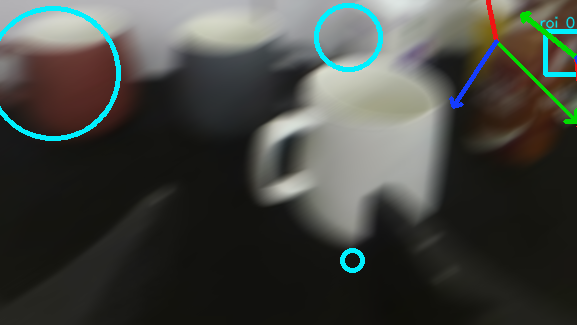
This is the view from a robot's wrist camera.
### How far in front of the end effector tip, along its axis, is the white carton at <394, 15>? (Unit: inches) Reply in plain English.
Roughly 12.1 inches.

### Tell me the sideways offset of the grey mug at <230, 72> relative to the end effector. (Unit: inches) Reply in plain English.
1.0 inches to the left, approximately.

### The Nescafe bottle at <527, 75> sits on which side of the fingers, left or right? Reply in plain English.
The Nescafe bottle at <527, 75>? right.

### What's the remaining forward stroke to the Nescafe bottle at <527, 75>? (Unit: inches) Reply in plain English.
Looks like 8.9 inches.

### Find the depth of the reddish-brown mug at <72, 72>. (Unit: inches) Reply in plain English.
Depth: 14.4 inches.

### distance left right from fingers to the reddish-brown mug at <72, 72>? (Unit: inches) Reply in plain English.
Roughly 5.7 inches to the left for the reddish-brown mug at <72, 72>.

